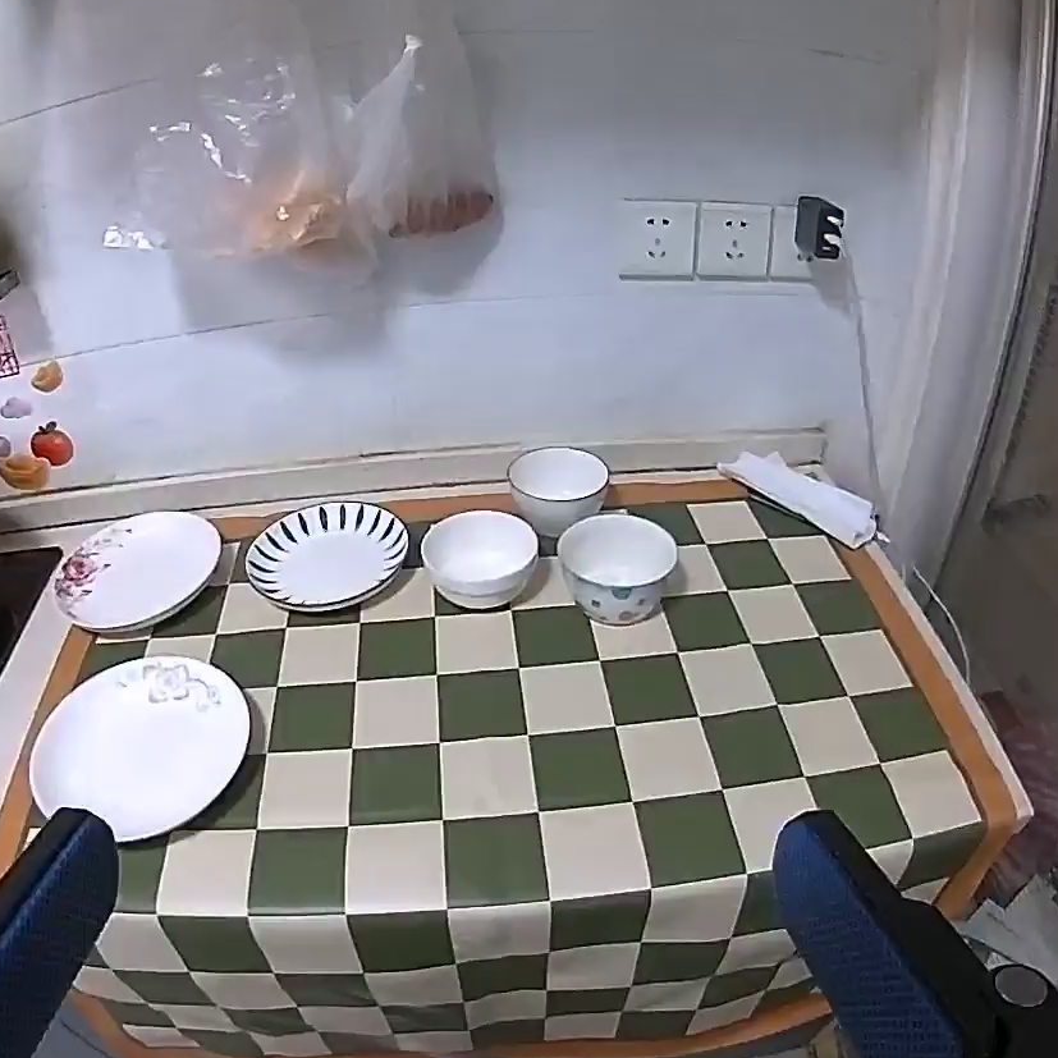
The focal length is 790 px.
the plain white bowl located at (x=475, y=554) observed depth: 0.80 m
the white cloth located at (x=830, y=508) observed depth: 0.83 m
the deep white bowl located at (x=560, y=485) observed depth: 0.87 m
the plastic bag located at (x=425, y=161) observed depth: 0.67 m
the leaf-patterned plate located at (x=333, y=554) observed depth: 0.88 m
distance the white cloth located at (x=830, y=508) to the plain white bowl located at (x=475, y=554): 0.41 m
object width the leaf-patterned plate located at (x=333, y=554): 0.18 m
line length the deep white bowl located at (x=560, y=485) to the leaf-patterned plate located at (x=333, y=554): 0.27 m
